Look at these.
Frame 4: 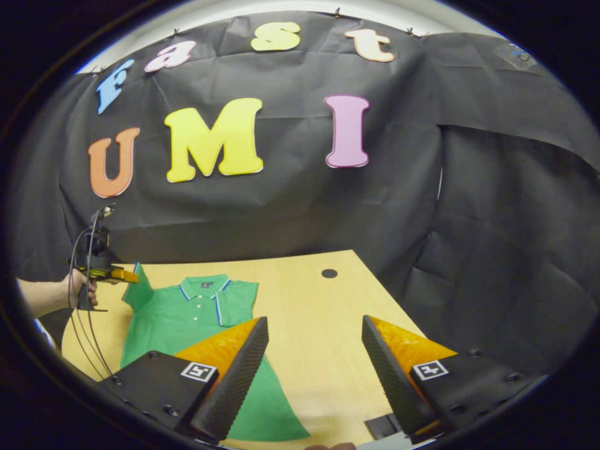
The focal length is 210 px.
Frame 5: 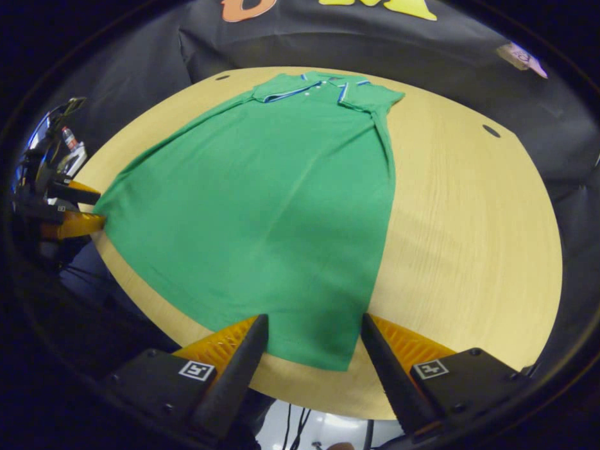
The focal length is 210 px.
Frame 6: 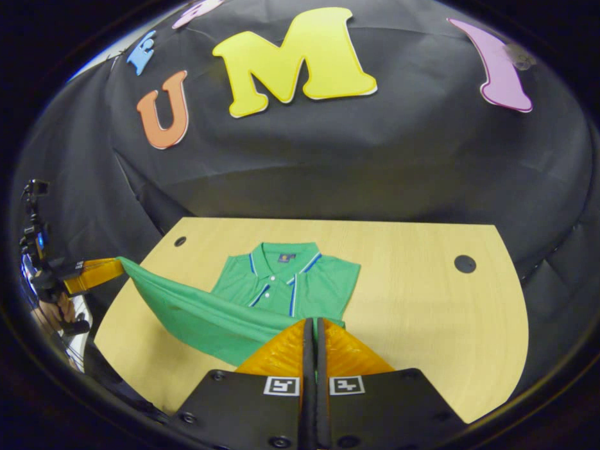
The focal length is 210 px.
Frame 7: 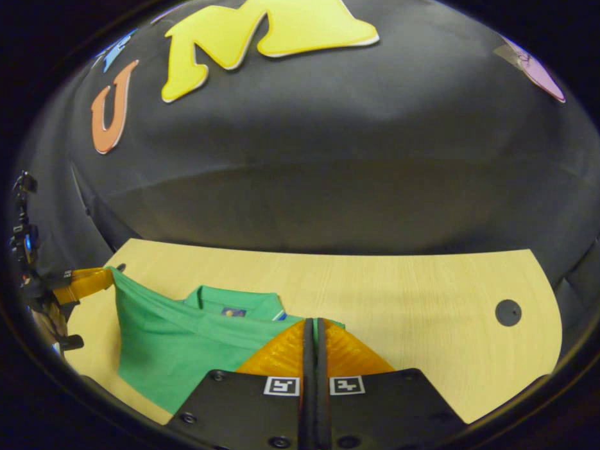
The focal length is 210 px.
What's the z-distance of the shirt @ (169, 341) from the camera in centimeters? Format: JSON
{"answer_cm": 22.0}
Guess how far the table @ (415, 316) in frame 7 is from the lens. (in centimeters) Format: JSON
{"answer_cm": 21.7}
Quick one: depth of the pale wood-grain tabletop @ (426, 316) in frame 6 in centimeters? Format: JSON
{"answer_cm": 28.2}
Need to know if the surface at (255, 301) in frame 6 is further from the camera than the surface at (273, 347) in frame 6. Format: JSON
{"answer": true}
